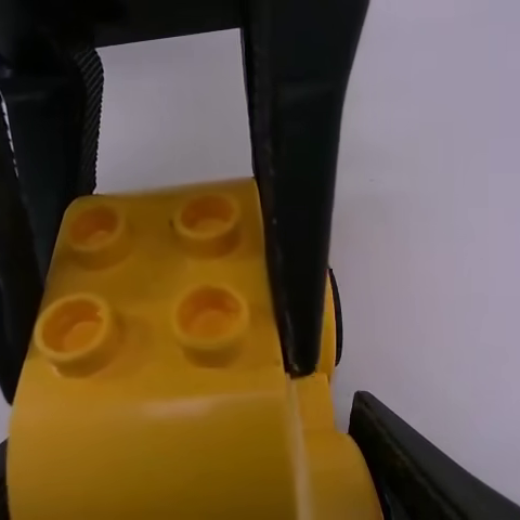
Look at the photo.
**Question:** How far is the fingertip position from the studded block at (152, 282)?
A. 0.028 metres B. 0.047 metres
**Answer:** B.

